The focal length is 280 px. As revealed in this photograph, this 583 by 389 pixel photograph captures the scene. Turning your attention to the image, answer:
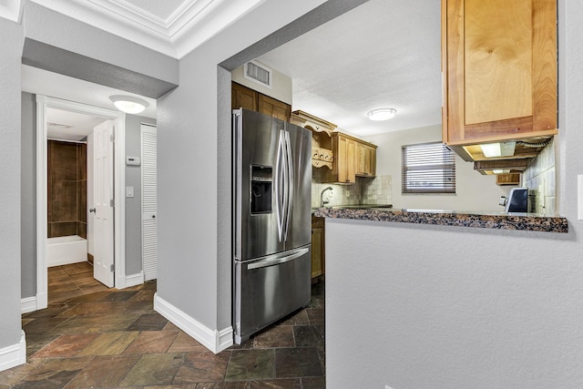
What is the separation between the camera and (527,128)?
1.07m

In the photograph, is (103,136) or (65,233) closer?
(103,136)

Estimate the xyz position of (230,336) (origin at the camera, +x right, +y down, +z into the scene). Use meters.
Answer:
(-0.48, 1.13, 2.24)

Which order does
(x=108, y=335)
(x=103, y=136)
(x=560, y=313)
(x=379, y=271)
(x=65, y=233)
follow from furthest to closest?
1. (x=65, y=233)
2. (x=103, y=136)
3. (x=108, y=335)
4. (x=379, y=271)
5. (x=560, y=313)

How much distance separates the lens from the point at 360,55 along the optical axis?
256cm

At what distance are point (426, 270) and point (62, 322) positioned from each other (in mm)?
3195

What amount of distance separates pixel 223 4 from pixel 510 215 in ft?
6.65

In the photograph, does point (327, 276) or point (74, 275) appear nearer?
point (327, 276)

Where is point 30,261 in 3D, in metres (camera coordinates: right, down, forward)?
(-2.72, 0.69, 2.92)

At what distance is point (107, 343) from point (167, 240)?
3.02 feet

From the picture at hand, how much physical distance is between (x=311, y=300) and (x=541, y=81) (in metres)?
2.81

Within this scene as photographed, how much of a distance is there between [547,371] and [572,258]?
37 centimetres

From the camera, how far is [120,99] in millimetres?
3010

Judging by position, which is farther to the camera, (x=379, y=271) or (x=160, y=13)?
(x=160, y=13)

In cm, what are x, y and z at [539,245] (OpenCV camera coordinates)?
(79, 16, 89)

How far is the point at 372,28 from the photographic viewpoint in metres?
2.15

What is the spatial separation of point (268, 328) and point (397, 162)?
13.4ft

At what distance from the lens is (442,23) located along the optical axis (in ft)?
4.16

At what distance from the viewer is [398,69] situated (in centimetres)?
283

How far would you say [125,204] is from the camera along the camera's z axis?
3.59 metres

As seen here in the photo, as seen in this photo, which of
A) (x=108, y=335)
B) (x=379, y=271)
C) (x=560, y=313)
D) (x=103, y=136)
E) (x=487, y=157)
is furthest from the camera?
(x=103, y=136)

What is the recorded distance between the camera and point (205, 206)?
2.22 metres

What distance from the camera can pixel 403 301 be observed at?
46.5 inches
